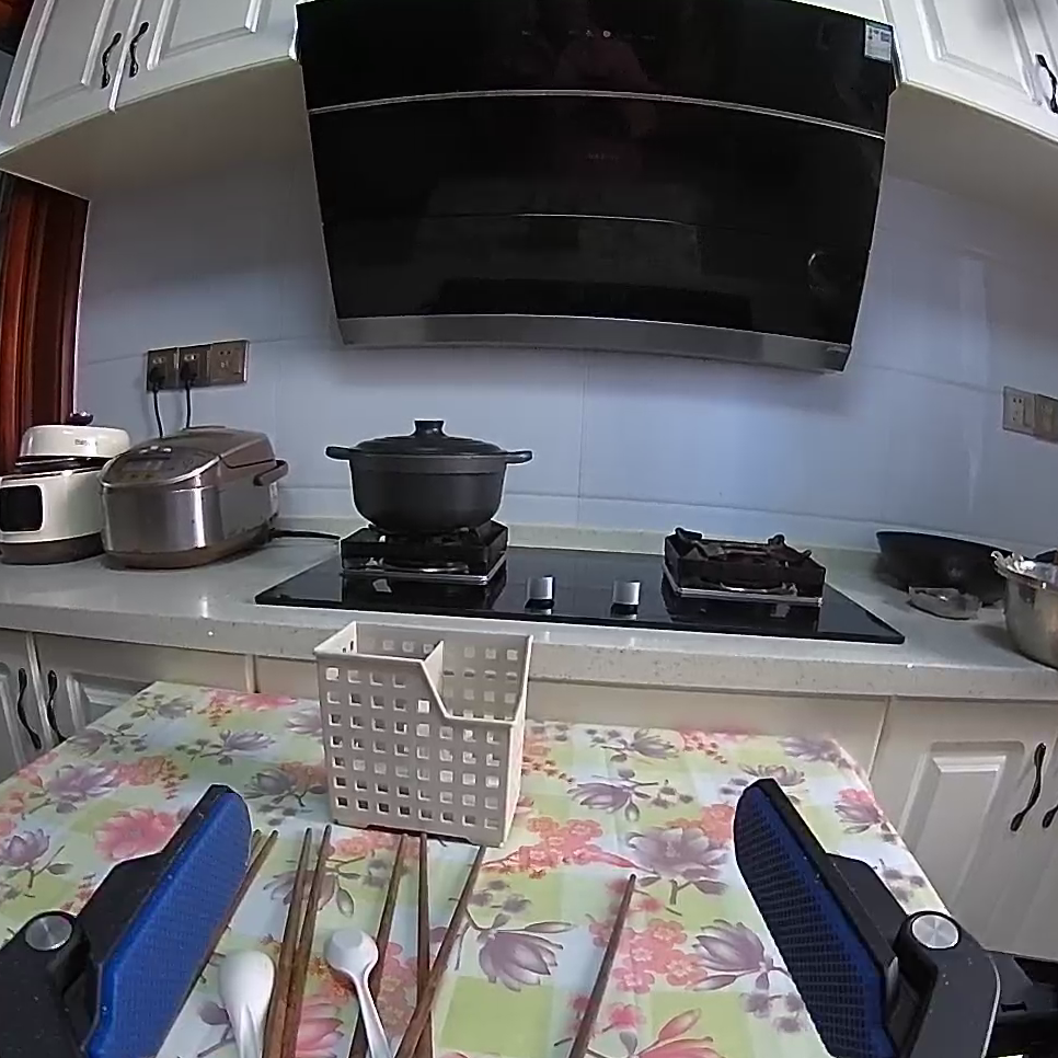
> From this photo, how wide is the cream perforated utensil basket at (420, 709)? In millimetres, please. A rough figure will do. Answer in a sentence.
It's about 146 millimeters across.
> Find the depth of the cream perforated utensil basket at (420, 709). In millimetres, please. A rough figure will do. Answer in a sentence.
The depth is 467 millimeters.
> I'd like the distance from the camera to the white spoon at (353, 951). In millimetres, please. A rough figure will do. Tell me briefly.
Looks like 346 millimeters.
